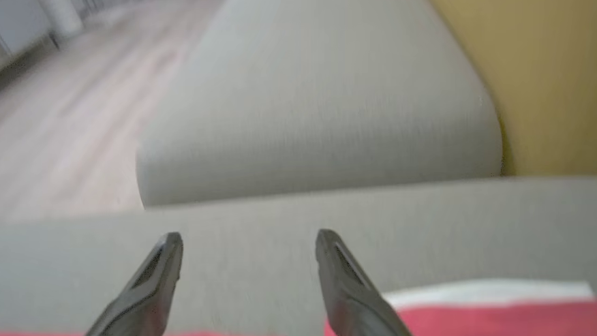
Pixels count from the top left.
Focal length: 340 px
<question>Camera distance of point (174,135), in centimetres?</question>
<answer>Depth: 53.5 centimetres.</answer>
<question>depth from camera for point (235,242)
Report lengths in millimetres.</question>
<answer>About 311 millimetres from the camera.</answer>
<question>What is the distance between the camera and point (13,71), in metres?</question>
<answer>I'd estimate 2.349 metres.</answer>
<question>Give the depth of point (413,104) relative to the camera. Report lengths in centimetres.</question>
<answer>I'd estimate 49.6 centimetres.</answer>
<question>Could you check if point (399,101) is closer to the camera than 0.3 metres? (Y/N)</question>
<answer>N</answer>
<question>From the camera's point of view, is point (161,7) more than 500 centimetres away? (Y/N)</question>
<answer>N</answer>
